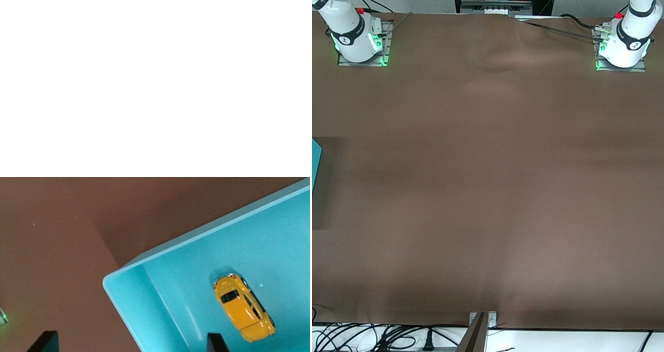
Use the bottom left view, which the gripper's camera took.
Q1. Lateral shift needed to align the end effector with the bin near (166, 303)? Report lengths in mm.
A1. 35 mm right

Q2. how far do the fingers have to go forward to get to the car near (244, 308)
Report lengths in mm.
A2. 203 mm

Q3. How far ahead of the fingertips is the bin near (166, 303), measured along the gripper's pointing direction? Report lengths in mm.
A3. 282 mm

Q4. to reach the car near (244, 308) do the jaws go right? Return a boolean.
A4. True

